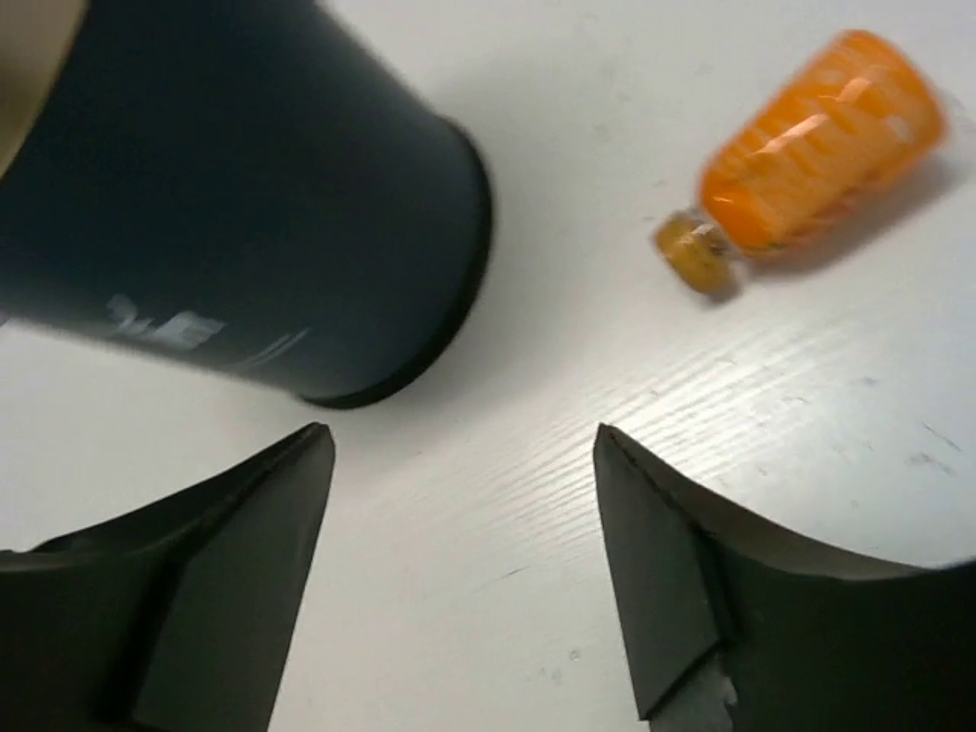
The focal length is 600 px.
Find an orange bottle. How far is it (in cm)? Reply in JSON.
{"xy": [856, 118], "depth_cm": 23.0}
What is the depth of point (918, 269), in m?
0.26
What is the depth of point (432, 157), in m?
0.35
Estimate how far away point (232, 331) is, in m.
0.29
